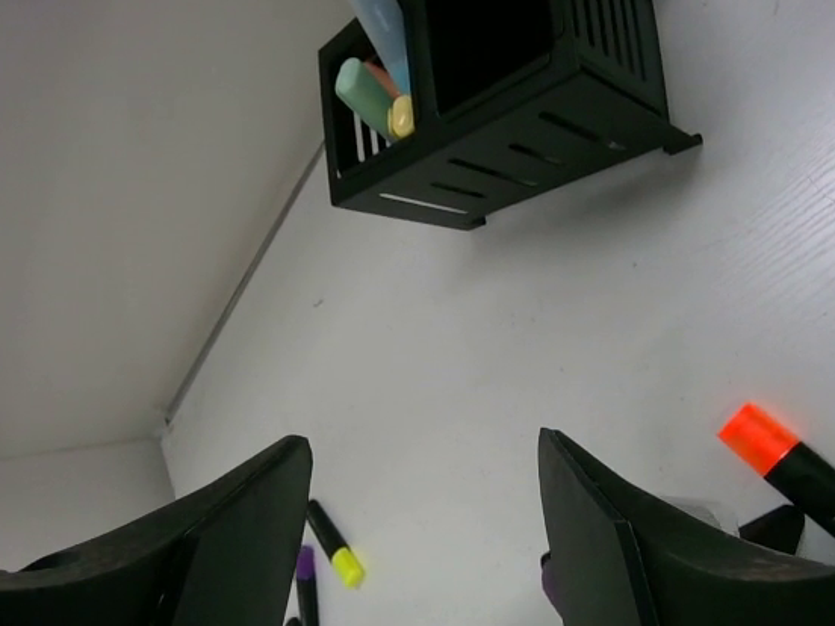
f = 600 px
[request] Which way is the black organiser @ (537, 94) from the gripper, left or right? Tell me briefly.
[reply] Right!
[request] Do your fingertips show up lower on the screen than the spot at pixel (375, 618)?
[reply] No.
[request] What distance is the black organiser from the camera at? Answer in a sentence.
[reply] The camera is 10.5 in from the black organiser.
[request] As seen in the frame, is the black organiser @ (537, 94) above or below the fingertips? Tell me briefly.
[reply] In the frame, the black organiser @ (537, 94) is above the fingertips.
